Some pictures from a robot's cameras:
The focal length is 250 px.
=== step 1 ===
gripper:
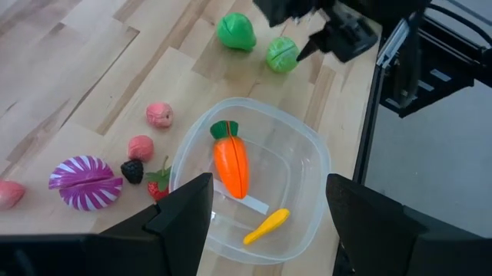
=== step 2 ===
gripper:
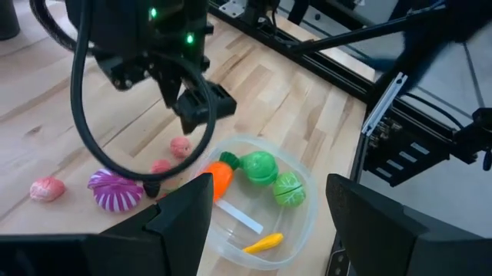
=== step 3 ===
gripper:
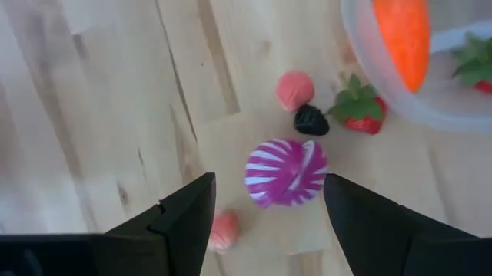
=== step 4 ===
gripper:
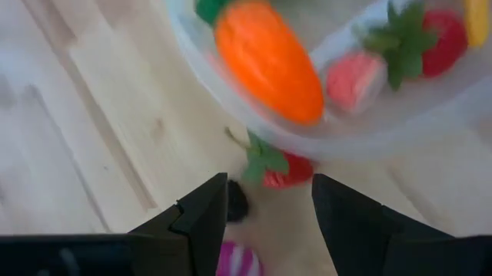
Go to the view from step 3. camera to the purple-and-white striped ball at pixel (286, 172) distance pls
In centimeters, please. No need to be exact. Approx. 16 cm.
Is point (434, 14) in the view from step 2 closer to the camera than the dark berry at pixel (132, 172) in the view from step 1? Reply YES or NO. NO.
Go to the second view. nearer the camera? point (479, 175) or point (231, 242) Point (231, 242).
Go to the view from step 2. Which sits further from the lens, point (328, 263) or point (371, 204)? Point (328, 263).
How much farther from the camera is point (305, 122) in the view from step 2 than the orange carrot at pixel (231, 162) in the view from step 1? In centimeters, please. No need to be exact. 23 cm.
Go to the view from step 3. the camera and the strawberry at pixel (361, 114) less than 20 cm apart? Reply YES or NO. YES.
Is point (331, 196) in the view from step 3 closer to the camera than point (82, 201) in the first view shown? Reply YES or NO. YES.
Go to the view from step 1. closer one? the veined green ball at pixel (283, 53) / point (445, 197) The veined green ball at pixel (283, 53).
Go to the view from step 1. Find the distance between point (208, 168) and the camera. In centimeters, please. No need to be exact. Approx. 31 cm.
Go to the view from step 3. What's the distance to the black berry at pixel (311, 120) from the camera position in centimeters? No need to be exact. Approx. 18 cm.
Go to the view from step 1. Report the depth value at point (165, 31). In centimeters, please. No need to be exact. Approx. 36 cm.
